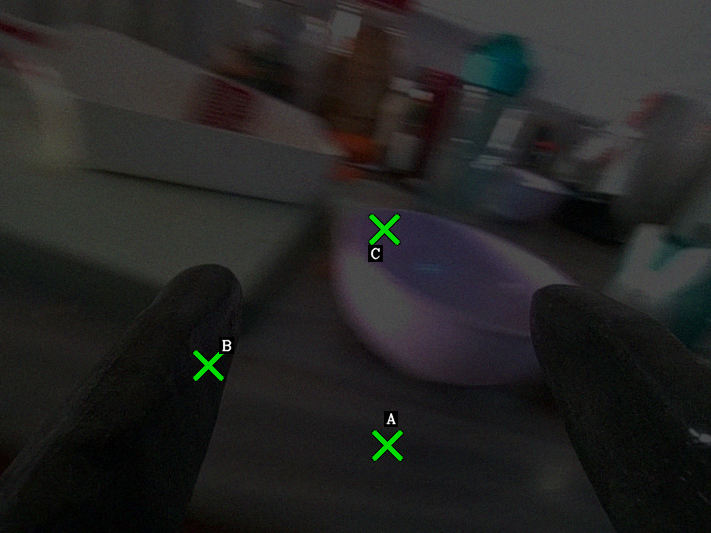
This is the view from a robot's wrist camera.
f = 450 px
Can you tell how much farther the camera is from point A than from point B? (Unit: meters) roughly 0.117 metres
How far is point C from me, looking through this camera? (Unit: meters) roughly 0.276 metres
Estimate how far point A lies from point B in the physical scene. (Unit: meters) roughly 0.137 metres
